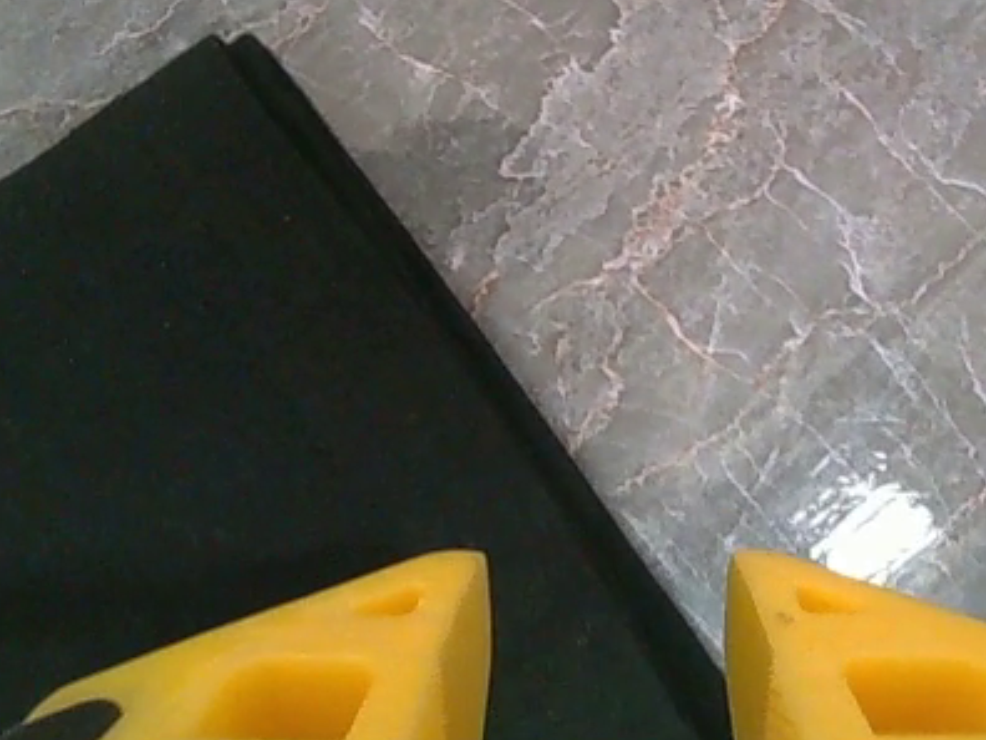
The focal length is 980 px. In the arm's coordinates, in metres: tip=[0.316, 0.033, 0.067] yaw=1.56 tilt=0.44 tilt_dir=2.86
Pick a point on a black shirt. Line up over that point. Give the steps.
Black shirt: at (103, 417)
Where the gripper would land: (567, 453)
Offset right in the picture ≈ -0.064 m
Offset up in the picture ≈ 0.009 m
Picture right, in the arm's axes = (cos(yaw), sin(yaw)) = (cos(1.56), sin(1.56)) = (0.011, 1.000)
Picture up, in the arm's axes = (-sin(yaw), cos(yaw)) = (-1.000, 0.011)
Move = offset right × picture right + offset up × picture up = -0.064 × (0.011, 1.000) + 0.009 × (-1.000, 0.011) = (-0.010, -0.064) m
New position = tip + move = (0.316, 0.033) + (-0.010, -0.064) = (0.306, -0.031) m
Distance to move = √((-0.010)² + (-0.064)²) = 0.065 m
Lined up before the move (within 0.02 m)? 0.065 ≥ 0.02, so no
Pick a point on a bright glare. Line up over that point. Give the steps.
Bright glare: at (877, 524)
Where the gripper would land: (567, 453)
Offset right in the picture ≈ 0.050 m
Offset up in the picture ≈ -0.014 m
Picture right, in the arm's axes = (cos(yaw), sin(yaw)) = (cos(1.56), sin(1.56)) = (0.011, 1.000)
Picture up, in the arm's axes = (-sin(yaw), cos(yaw)) = (-1.000, 0.011)
Move = offset right × picture right + offset up × picture up = 0.050 × (0.011, 1.000) + (-0.014) × (-1.000, 0.011) = (0.015, 0.050) m
New position = tip + move = (0.316, 0.033) + (0.015, 0.050) = (0.331, 0.083) m
Distance to move = √(0.015² + 0.050²) = 0.052 m
Lined up before the move (within 0.02 m)? 0.052 ≥ 0.02, so no
